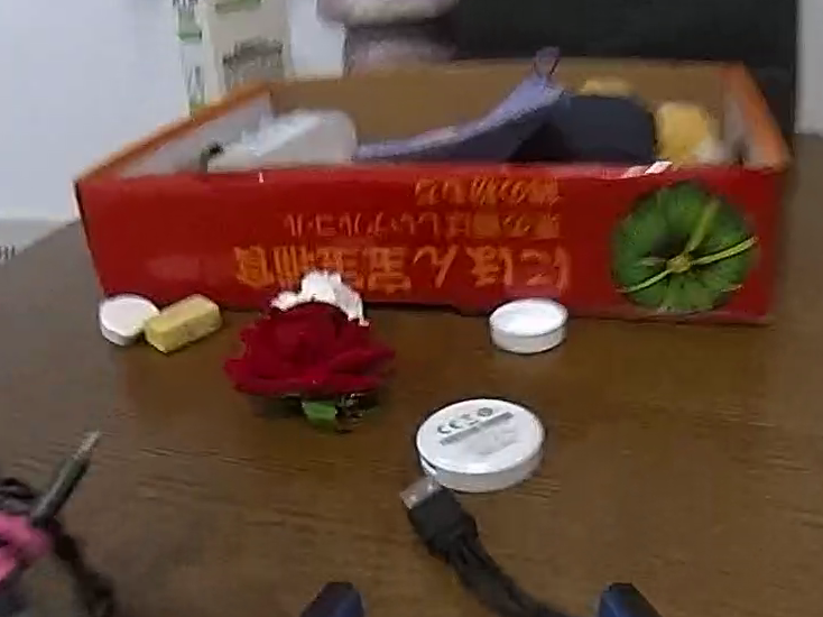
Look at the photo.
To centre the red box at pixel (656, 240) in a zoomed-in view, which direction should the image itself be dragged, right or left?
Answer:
Left.
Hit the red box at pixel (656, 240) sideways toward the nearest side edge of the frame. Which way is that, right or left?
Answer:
Right.
